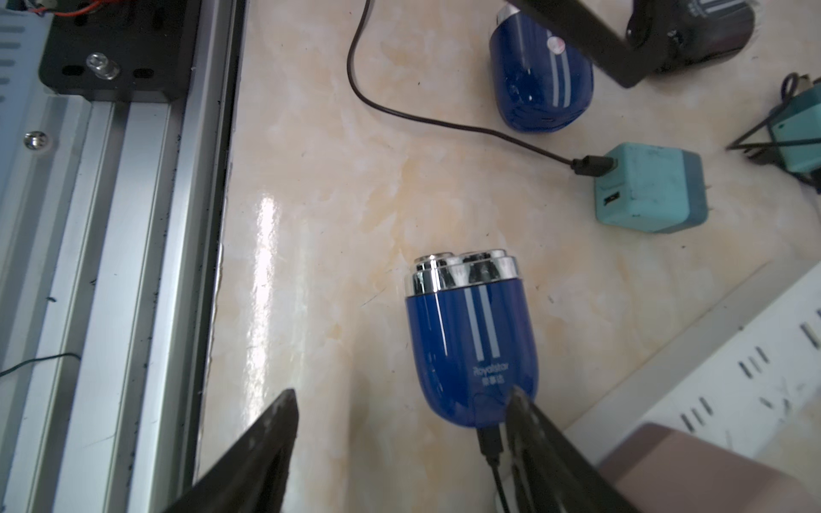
### After mirroring the image top-to-bottom, on which side of the gripper, left or right, would the teal charger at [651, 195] sit?
A: left B: right
B

### Sliding the teal charger straight sideways in the image until it meets the blue shaver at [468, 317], which direction would it travel: right or left?
A: left B: right
A

### Should someone push the white power strip rightward, as the camera sees it, to bring it within the gripper's reach?
A: no B: yes
A

### From the camera's view, which side of the white power strip should you push, left or right, to slide it away from the blue shaver?
A: right B: left
B

